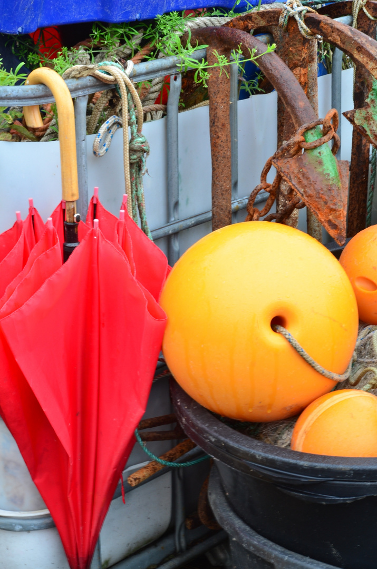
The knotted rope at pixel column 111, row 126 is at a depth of 1.61 m.
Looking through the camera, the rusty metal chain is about 1.55 m away.
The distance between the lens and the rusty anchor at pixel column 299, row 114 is 1.56 m.
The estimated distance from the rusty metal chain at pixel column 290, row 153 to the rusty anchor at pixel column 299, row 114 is 0.07 m.
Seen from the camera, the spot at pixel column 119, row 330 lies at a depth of 1.52 m.
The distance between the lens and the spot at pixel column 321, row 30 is 1.69 m.
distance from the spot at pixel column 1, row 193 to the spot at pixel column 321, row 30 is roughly 0.70 m
